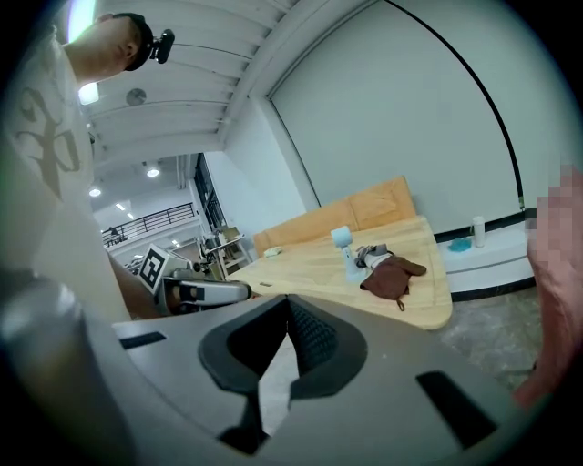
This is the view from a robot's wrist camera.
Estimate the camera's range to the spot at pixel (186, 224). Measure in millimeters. The depth is 5160 millimeters.
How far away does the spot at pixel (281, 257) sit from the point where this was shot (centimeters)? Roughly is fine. Roughly 115 centimeters.
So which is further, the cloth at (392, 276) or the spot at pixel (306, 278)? the spot at pixel (306, 278)
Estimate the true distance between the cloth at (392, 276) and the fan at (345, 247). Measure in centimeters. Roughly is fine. Roughly 16 centimeters.
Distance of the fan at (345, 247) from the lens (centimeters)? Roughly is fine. 41 centimeters from the camera.
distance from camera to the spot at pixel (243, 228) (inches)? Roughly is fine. It's 100 inches away.
